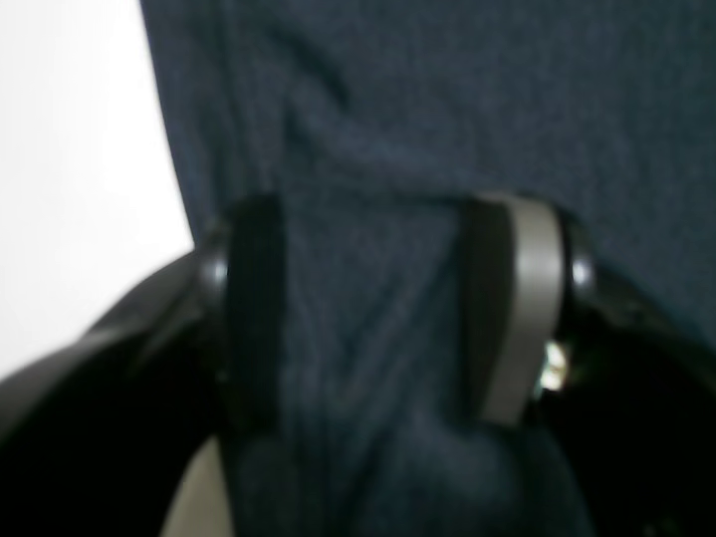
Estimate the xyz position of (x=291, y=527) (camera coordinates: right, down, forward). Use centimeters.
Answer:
(-1.5, 6.0, 12.5)

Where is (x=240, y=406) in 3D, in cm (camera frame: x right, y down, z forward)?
(-2.1, 2.5, 9.7)

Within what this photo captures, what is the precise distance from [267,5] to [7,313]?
0.098 metres

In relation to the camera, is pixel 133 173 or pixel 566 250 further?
pixel 133 173

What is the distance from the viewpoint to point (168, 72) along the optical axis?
11.9 centimetres

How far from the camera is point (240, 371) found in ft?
0.312

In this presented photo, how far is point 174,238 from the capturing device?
5.00 inches

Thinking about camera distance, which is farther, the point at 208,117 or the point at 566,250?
the point at 208,117

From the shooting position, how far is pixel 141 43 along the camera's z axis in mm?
119

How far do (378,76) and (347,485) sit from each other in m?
0.089

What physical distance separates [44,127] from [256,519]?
103mm

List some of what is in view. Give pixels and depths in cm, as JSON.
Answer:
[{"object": "T-shirt", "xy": [633, 58], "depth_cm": 11.4}]

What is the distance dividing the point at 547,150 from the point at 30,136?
0.117 meters

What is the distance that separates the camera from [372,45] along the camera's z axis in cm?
11.0

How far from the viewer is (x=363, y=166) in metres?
0.112

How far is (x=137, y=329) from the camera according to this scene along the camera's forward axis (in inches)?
3.17

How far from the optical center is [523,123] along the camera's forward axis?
11.5 centimetres
